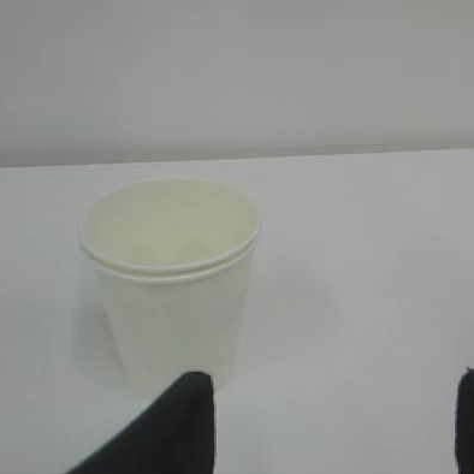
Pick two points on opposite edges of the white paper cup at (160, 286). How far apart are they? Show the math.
Actual size ≈ 5.8 cm
Endpoints: (103, 294), (248, 275)
Size in pixels = sqrt((248 - 103)^2 + (294 - 275)^2) = 146 px
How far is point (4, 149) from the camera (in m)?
0.456
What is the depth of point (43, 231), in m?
0.372
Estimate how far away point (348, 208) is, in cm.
42.7
